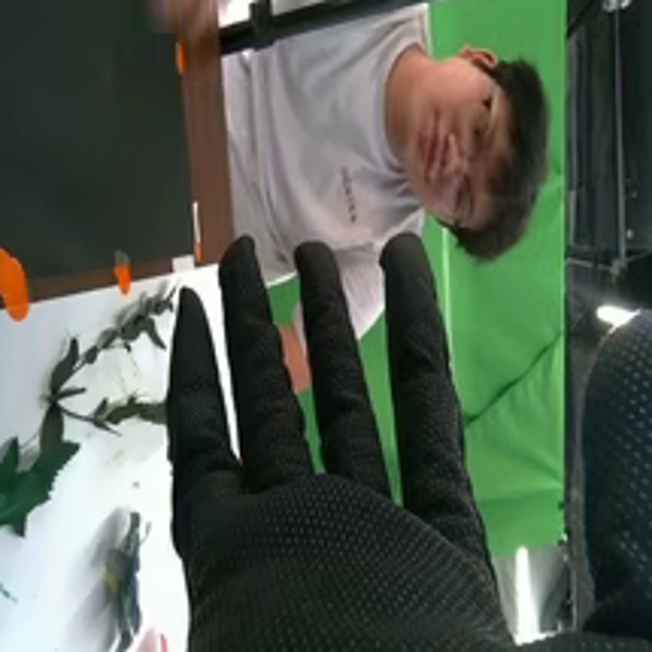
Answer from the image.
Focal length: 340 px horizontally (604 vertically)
distance the dark leafy sprig at (125, 580) to pixel (195, 165) = 24.4 centimetres
closest between pixel (95, 301) and pixel (1, 441) = pixel (1, 441)
viewer distance to the dark leafy sprig at (125, 580) = 22.7 centimetres
straight-line distance pixel (638, 219) to pixel (95, 301) = 311.5 centimetres
